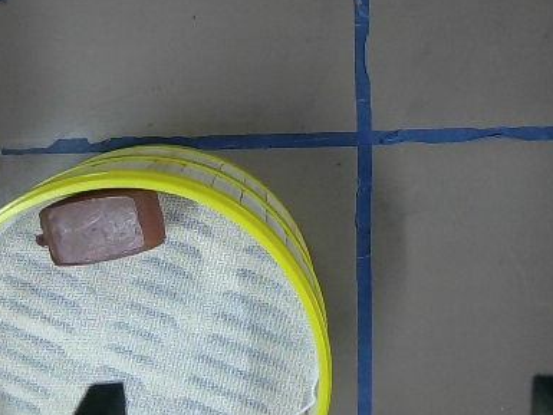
**Out of the spot at (107, 365) and the spot at (296, 282), which is closer in?
A: the spot at (107, 365)
B: the spot at (296, 282)**
B

**How far away from the viewer does the spot at (388, 216) sit?
A: 70 cm
B: 47 cm
C: 31 cm**
B

**Measure the spot at (388, 216) to the spot at (540, 86), straight line.
A: 9 cm
B: 4 cm
C: 6 cm
D: 13 cm**
D

**How far into the scene is the spot at (214, 164), counting from the camera?
A: 42 cm
B: 84 cm**
A

**Work out how far the spot at (540, 86) is from the camera's viewpoint.
A: 45 cm
B: 29 cm**
A

**Depth reading at the spot at (457, 69)?
A: 22 cm
B: 44 cm**
B

**What's the camera's distance to the spot at (369, 217)?
A: 22 cm
B: 47 cm**
B

